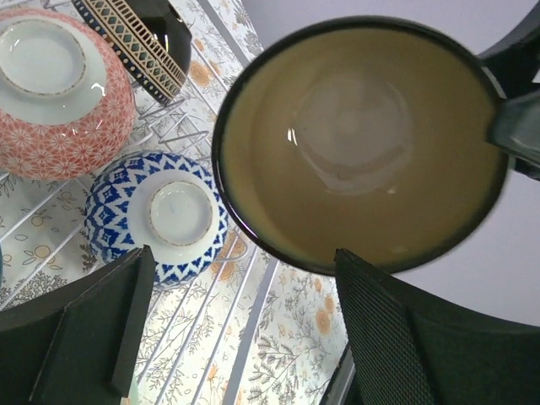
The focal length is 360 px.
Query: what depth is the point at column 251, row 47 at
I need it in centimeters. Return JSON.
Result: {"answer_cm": 66.2}
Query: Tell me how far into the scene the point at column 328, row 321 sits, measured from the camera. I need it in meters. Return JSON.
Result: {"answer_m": 0.564}
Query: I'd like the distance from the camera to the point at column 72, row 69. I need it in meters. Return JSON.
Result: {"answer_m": 0.206}
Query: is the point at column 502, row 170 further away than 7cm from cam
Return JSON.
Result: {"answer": true}
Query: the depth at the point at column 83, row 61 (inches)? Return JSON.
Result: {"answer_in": 8.3}
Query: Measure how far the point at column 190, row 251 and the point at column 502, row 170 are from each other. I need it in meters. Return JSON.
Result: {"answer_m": 0.192}
